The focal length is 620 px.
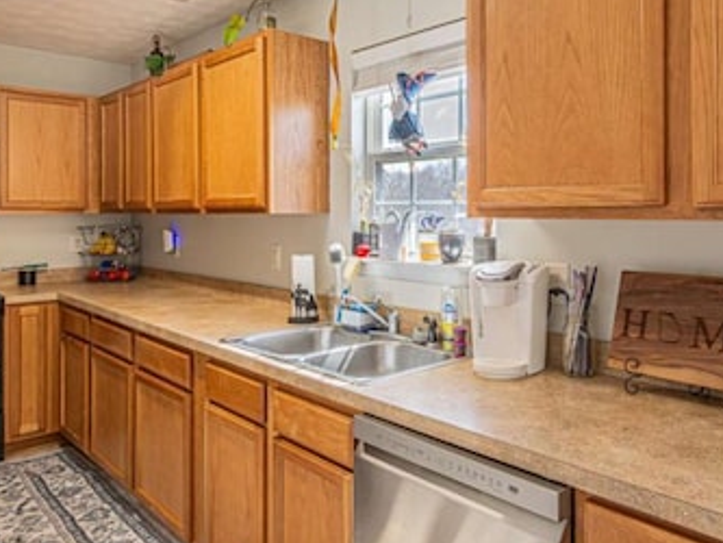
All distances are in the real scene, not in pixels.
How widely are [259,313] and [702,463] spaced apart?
6.96ft

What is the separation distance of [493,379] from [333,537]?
612 millimetres

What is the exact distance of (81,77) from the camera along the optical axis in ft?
14.5

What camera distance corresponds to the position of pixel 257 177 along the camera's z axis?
8.96 ft

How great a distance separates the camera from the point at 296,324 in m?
2.65

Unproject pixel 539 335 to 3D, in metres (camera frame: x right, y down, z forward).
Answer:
(0.53, 0.18, 1.79)

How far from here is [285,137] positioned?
272 centimetres

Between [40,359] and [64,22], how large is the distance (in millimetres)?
1897

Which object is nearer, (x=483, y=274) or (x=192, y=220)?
(x=483, y=274)

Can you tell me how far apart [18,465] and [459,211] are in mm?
2747

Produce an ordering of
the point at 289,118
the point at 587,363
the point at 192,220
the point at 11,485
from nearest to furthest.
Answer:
1. the point at 587,363
2. the point at 289,118
3. the point at 11,485
4. the point at 192,220

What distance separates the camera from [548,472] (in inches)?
47.2

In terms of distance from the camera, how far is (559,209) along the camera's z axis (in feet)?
5.02

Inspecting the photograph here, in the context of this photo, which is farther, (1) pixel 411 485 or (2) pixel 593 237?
(2) pixel 593 237

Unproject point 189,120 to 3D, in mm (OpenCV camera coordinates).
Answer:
(-846, -768, 3194)

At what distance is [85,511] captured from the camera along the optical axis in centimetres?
300

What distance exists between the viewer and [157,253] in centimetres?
445

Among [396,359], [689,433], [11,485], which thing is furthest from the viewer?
[11,485]

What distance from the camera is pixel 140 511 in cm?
298

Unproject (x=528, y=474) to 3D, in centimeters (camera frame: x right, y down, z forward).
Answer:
(34, 41, 126)

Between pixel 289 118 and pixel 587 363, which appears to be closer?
pixel 587 363

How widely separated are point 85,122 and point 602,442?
3906 mm

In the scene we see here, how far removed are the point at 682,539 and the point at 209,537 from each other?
1.79m
